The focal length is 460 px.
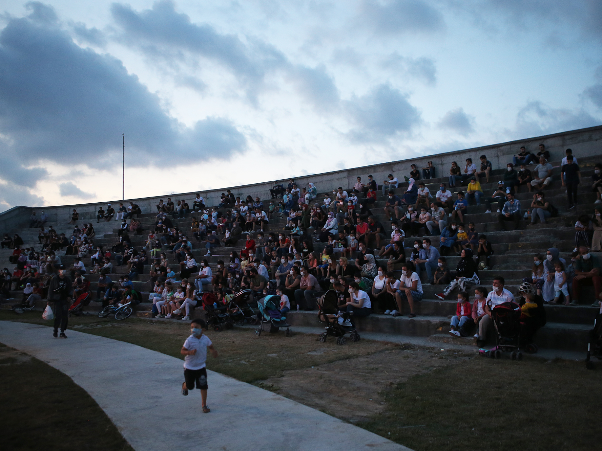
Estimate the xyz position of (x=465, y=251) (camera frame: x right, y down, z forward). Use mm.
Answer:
(4133, 648, 11394)

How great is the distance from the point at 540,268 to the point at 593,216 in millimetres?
3129

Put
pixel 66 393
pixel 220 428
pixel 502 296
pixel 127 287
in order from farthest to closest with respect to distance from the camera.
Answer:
pixel 127 287 → pixel 502 296 → pixel 66 393 → pixel 220 428

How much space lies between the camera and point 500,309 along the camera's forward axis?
26.7 feet

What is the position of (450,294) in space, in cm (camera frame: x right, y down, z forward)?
(367, 171, 1116)

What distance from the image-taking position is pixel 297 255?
1567 cm

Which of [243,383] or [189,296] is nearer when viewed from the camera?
[243,383]

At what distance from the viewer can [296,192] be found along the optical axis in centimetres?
2324

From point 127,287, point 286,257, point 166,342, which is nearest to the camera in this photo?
point 166,342

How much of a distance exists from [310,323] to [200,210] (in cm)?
1620

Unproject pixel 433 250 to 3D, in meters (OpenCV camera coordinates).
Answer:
(3.67, 0.69, 12.58)

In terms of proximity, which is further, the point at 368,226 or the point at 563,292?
the point at 368,226

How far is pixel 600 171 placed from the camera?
1297 centimetres

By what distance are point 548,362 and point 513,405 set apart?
240 centimetres

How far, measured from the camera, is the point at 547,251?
1018 cm

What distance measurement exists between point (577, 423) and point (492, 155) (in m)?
15.9

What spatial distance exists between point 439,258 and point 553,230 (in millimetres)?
3162

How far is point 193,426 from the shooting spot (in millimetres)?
5229

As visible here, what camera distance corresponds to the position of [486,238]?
1231 centimetres

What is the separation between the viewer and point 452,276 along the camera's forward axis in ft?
38.7

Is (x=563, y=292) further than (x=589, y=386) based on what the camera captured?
Yes

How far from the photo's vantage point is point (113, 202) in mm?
32907

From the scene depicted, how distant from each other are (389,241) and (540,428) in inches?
417
